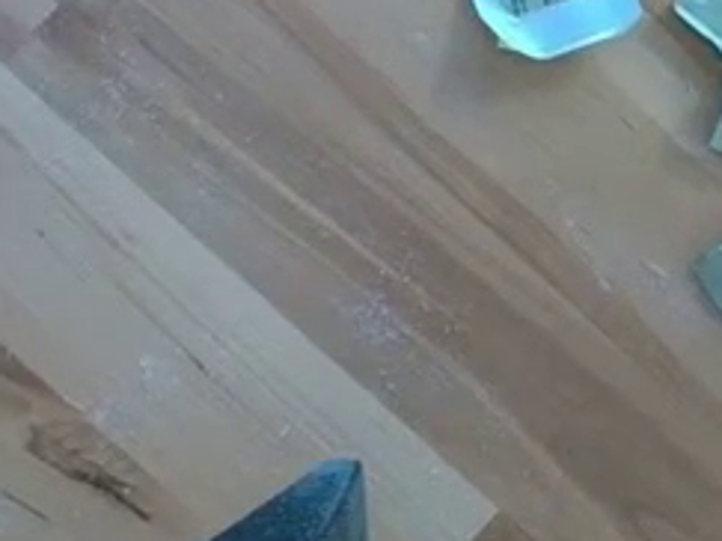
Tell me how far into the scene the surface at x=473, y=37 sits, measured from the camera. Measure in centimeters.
21.7 cm
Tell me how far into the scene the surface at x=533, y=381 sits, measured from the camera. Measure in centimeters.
21.0 cm
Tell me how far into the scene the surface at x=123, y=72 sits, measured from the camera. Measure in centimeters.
21.9 cm
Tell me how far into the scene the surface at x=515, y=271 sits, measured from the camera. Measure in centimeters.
21.2 cm
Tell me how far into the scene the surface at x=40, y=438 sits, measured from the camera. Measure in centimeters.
21.3 cm
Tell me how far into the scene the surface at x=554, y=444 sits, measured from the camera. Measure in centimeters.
20.8 cm
